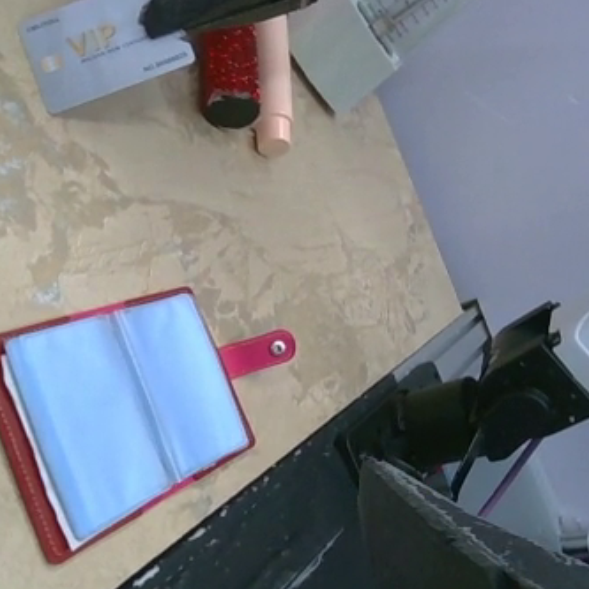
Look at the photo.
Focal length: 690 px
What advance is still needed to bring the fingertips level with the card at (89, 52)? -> Something like 29.2 cm.
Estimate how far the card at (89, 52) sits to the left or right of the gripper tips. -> That's 4.6 cm to the left.
